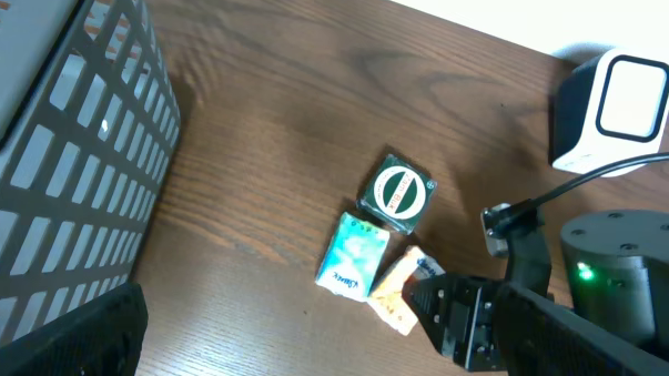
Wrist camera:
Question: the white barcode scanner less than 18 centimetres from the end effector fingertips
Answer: no

